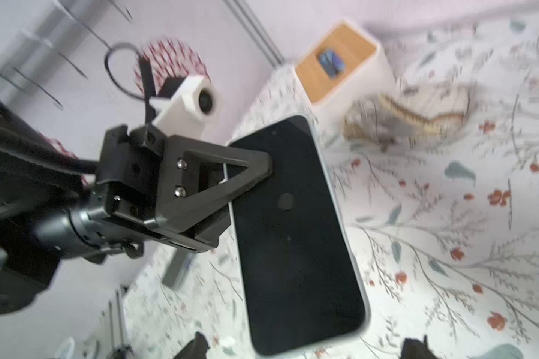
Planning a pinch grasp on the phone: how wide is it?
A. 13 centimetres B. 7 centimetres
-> B
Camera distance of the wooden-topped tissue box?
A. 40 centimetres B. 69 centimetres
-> A
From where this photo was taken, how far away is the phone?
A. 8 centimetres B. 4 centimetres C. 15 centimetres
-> C
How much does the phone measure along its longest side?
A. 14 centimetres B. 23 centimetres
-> A
